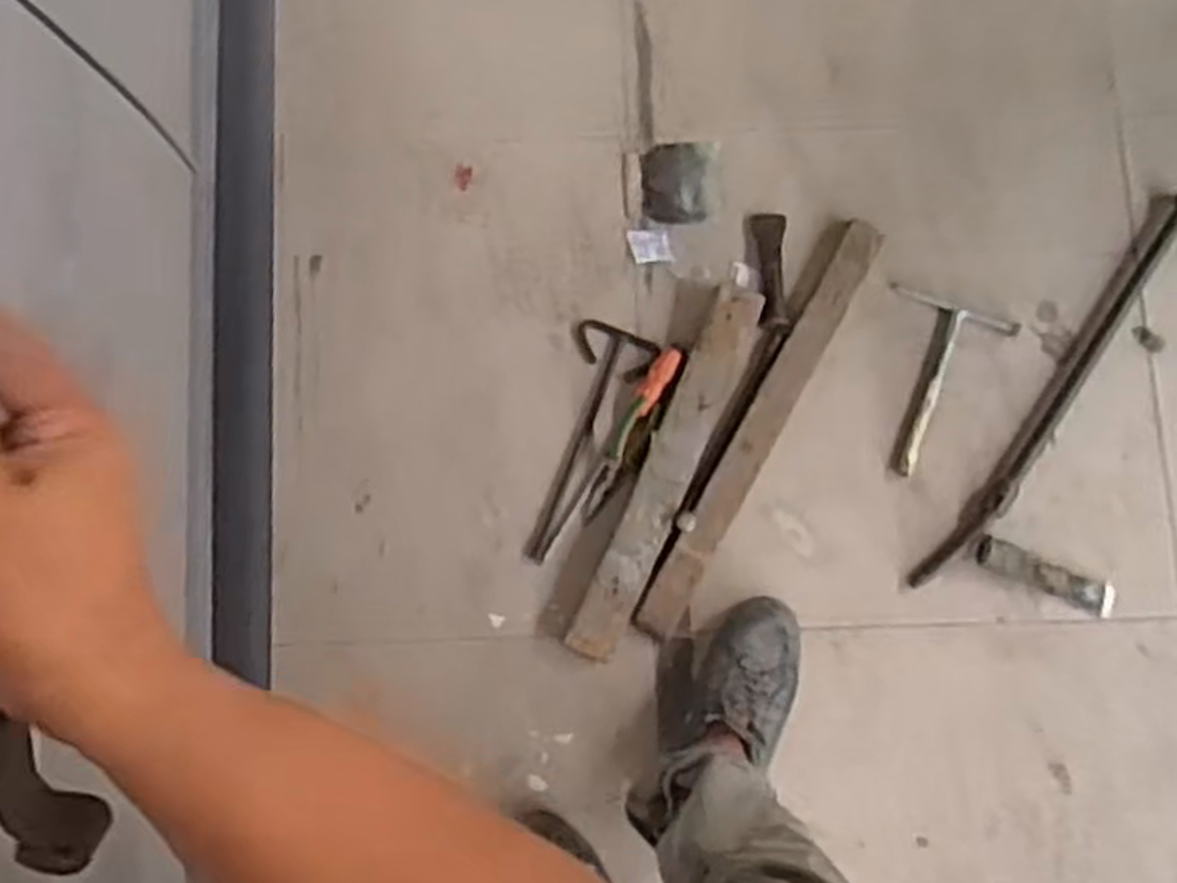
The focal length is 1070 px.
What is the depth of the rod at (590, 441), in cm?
128.0
